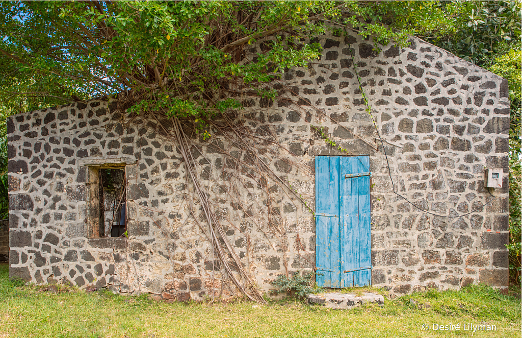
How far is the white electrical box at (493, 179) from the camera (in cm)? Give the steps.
Edge pixels: (494, 168), (494, 187)
Physical size ≈ 28.1 cm
Size in the image = 187 - 168 = 19 px
Focal length ≈ 320 px
Distance = focal length * physical size / size in the image = 320 * 28.1 / 19 = 473.3 cm
